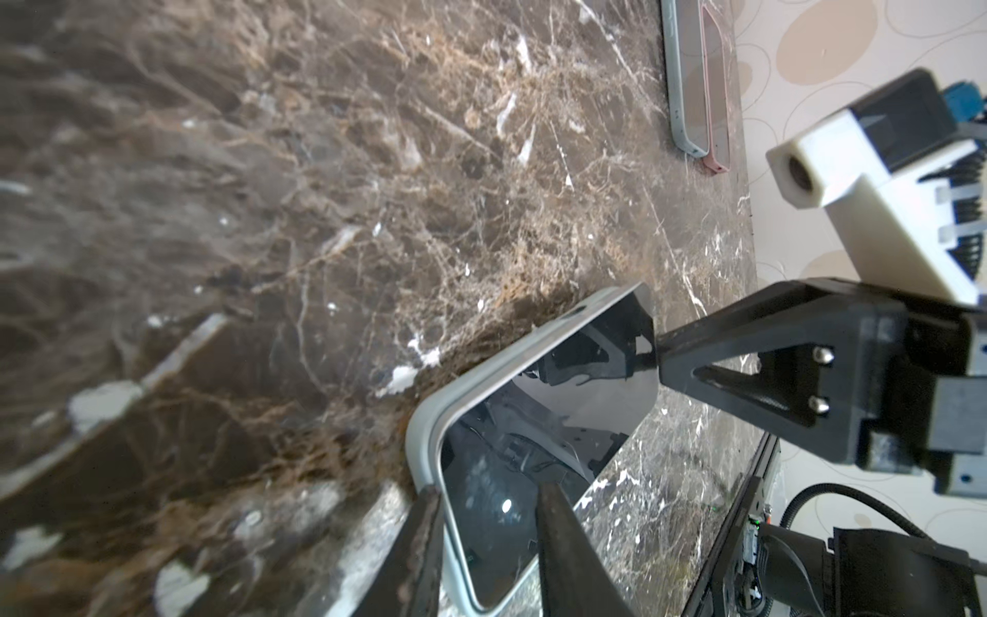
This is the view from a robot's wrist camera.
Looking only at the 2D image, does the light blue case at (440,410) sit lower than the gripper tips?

nope

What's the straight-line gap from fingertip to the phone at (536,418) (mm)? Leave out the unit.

44

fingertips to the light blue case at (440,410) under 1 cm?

nope

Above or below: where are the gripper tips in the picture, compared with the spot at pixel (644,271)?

below

